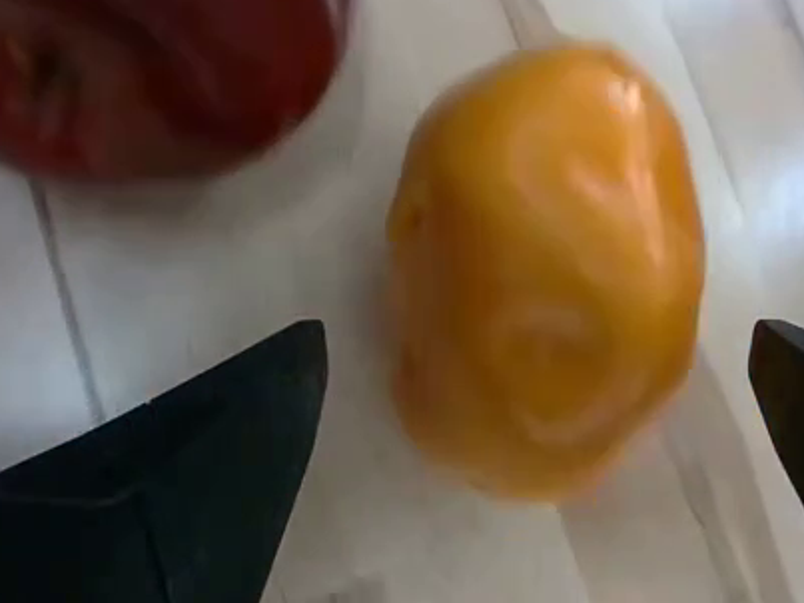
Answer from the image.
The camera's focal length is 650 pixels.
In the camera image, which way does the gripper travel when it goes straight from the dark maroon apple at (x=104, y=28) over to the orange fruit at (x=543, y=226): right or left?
Right

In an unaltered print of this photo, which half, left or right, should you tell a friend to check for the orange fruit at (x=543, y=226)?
Right

